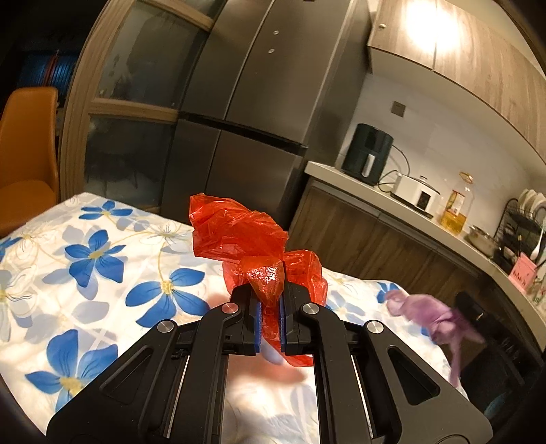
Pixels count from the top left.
quick q: the crumpled red plastic bag at x=235, y=232 under 5.9 cm from the cam? Reply YES or NO.
Answer: NO.
How far back from the lens is the blue-flower cloth at x=96, y=260? Answer in centimeters.
Answer: 19 cm.
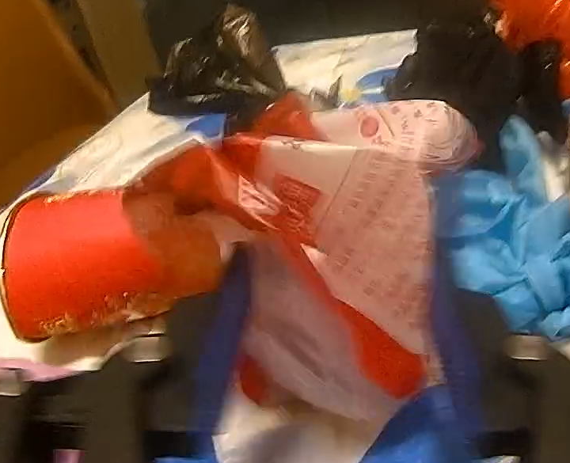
quick q: the surface at x=34, y=146 under 270 cm from the cam? Reply YES or NO.
Answer: YES.
How far back from the lens is the red paper cup at x=85, y=270? Answer in centimeters.
Answer: 18 cm.
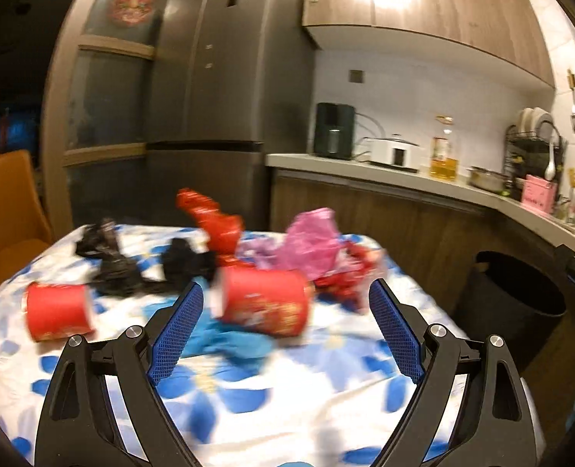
quick q: the red cup at x=262, y=302 under 10 cm from the cam? Reply YES or NO.
Answer: NO.
How far back from the lens is the surface at x=301, y=280? Answer in centimeters.
Answer: 23 cm.
